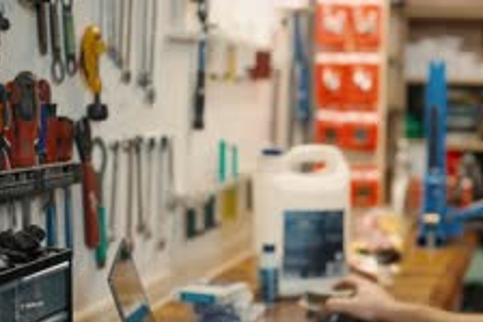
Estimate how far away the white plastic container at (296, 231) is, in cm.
259.0
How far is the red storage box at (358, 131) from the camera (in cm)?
401.6
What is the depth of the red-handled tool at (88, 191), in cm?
200.8
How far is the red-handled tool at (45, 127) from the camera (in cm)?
179.3
